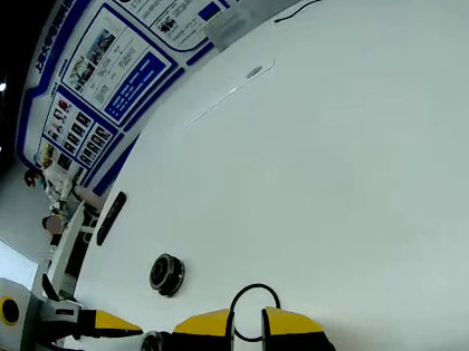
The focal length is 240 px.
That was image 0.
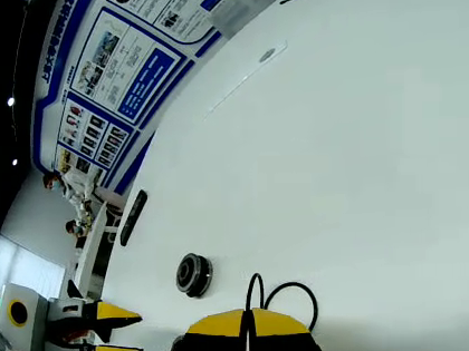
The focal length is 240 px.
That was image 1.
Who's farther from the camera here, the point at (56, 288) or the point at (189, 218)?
point at (56, 288)
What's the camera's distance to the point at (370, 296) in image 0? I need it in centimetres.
9.9
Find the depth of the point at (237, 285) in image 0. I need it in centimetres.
16.8
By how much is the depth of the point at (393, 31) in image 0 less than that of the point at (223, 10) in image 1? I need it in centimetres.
60.1
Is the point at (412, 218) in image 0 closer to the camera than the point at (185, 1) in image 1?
yes
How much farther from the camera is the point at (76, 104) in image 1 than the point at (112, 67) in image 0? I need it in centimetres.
32.0
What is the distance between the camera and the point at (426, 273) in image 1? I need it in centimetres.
7.9
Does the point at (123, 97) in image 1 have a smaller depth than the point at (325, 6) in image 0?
no
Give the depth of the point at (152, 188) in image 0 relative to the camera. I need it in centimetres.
45.0
